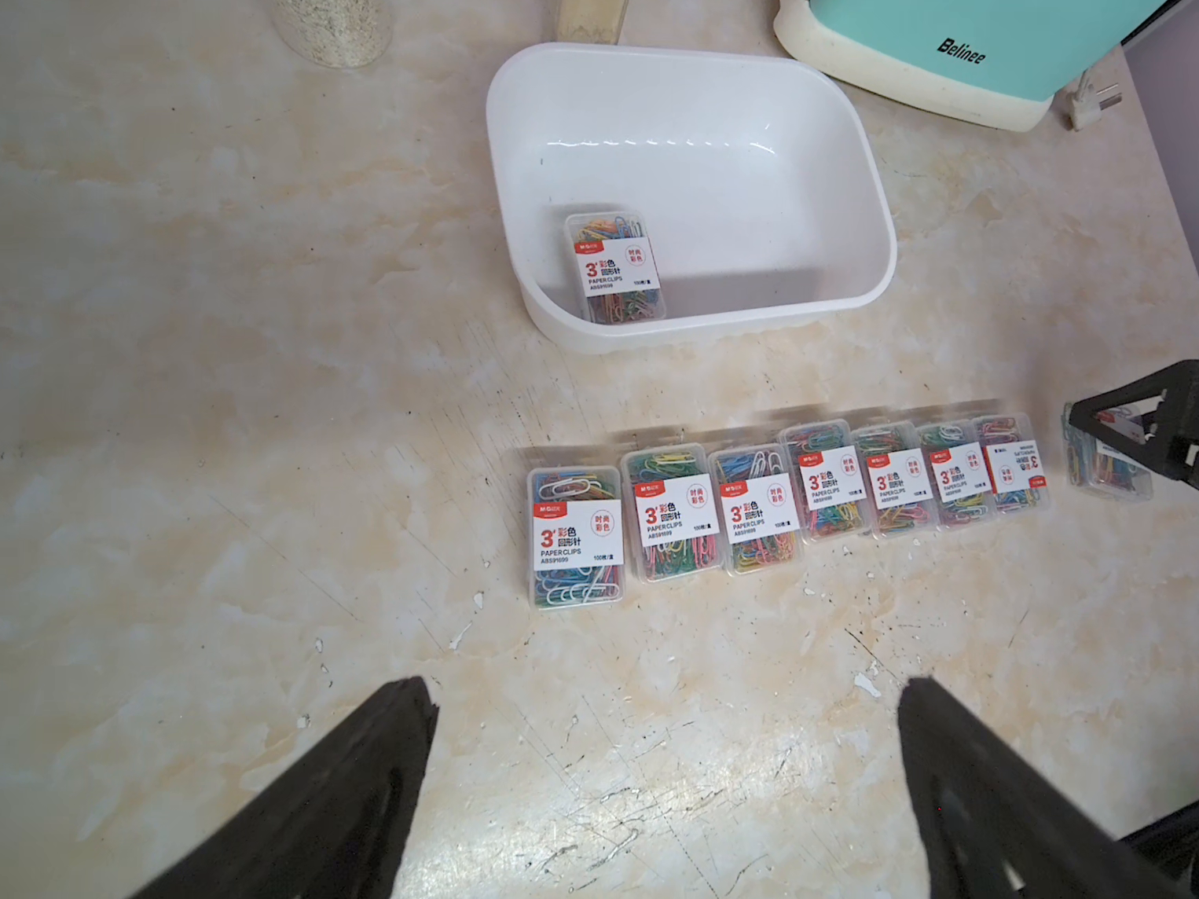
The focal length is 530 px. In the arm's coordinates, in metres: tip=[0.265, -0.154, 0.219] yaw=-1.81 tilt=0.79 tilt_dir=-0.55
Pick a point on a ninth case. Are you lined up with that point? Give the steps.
Ninth case: pixel (616, 268)
Spot straight below the gripper: (538, 623)
Error right in the image ≈ 0.033 m
Error up in the image ≈ 0.187 m
Image right, in the arm's axes = (cos(yaw), sin(yaw)) = (cos(-1.81), sin(-1.81)) = (-0.237, -0.972)
Image up, in the arm's axes = (-sin(yaw), cos(yaw)) = (0.972, -0.237)
Move = error right × image right + error up × image up = 0.033 × (-0.237, -0.972) + 0.187 × (0.972, -0.237) = (0.174, -0.076) m
New position = tip + move = (0.265, -0.154) + (0.174, -0.076) = (0.439, -0.230) m
Length of the move = √(0.174² + (-0.076)²) = 0.190 m
Lined up (within 0.02 m)? 0.190 ≥ 0.02, so no
